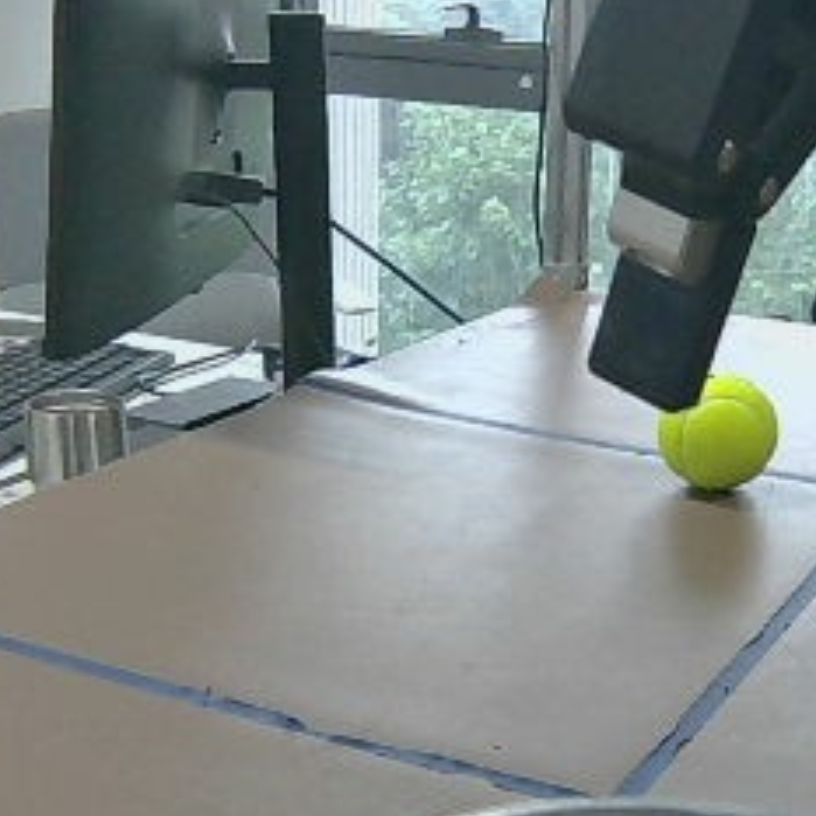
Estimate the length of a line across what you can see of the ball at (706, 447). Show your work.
Physical size ≈ 6.3 cm
Edge pixels: (676, 474), (764, 399)
Size in pixels = sqrt((764 - 676)^2 + (474 - 399)^2) = 116 px
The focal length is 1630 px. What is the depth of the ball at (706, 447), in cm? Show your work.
Depth = focal length * physical size / size in pixels = 1630 * 6.3 / 116 = 88.5 cm
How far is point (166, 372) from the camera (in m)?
1.422
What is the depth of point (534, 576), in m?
0.787
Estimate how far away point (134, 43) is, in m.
1.015
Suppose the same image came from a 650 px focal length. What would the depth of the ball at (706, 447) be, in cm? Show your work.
Depth = focal length * physical size / size in pixels = 650 * 6.3 / 116 = 35.3 cm
